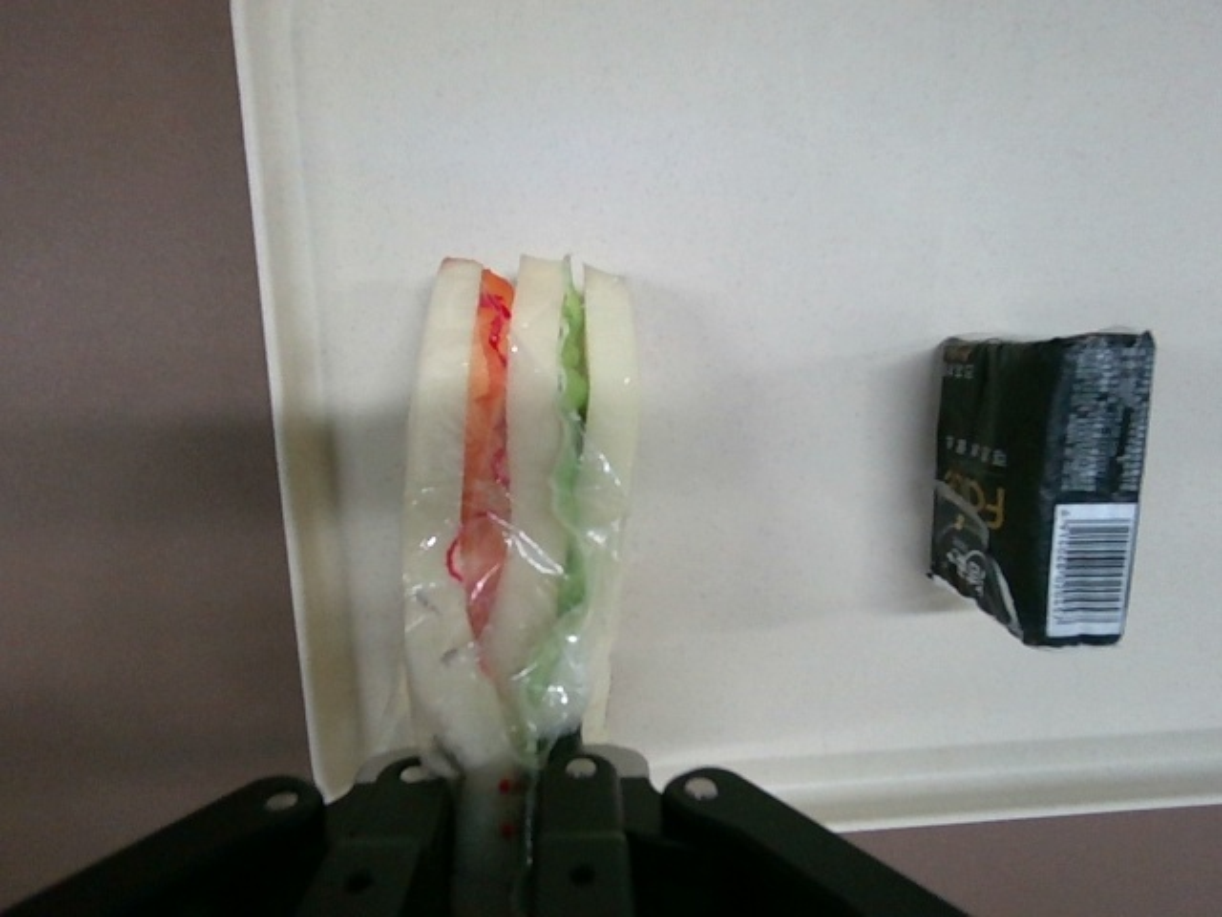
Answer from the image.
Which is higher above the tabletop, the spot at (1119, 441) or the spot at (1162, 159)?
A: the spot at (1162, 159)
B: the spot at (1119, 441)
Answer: B
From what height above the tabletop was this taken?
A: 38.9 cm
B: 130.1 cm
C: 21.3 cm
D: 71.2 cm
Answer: C
